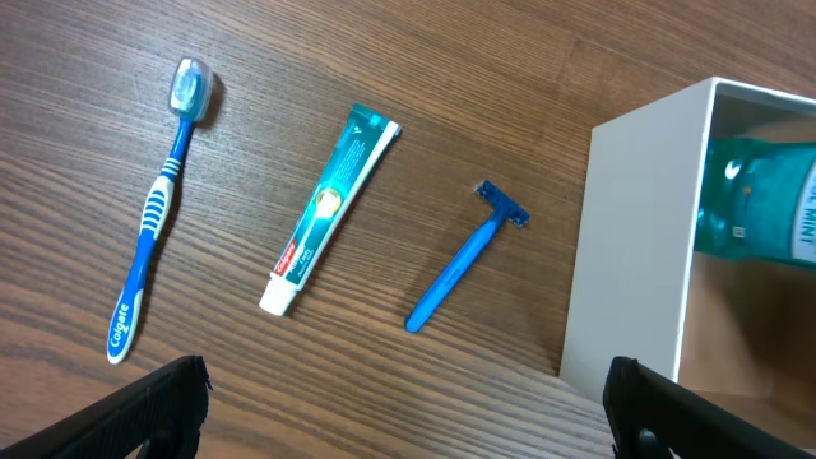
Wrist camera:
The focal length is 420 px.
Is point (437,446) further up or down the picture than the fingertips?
Down.
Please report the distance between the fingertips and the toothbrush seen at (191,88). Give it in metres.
About 0.224 m.
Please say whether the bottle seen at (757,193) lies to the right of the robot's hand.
Yes.
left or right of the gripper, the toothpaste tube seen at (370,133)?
Left.
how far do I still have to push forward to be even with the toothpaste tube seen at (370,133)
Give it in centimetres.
About 19.6 cm.
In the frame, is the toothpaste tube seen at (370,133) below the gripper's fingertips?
No.
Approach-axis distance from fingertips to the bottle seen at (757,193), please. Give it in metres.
About 0.133 m.
